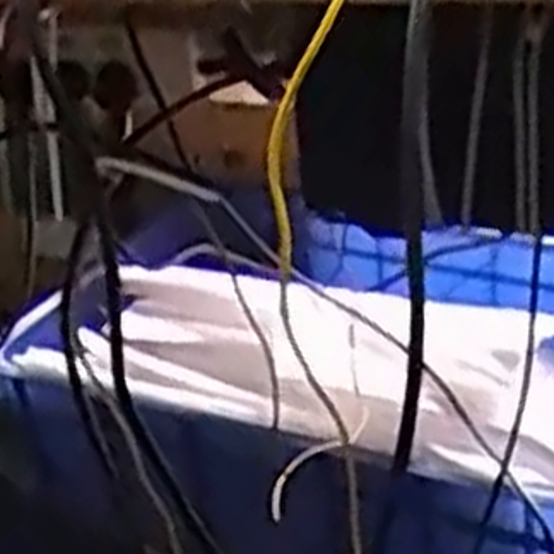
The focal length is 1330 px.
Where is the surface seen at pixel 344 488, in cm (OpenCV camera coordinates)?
(6.2, 19.1, 120.5)

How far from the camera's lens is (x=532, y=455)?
1.14 meters

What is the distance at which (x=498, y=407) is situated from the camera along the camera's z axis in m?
1.15

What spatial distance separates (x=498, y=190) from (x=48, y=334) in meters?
0.84

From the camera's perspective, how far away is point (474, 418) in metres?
1.16

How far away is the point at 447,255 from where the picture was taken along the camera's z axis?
1.49m

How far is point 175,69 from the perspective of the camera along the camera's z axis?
110.3cm

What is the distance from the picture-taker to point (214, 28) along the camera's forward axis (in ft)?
3.45

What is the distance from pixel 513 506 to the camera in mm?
1059

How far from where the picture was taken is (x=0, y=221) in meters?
1.72

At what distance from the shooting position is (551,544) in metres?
1.05

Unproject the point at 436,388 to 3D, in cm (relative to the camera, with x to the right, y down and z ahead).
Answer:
(14.1, 9.9, 116.9)

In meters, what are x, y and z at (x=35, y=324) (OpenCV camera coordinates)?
(-0.230, 0.045, 1.287)
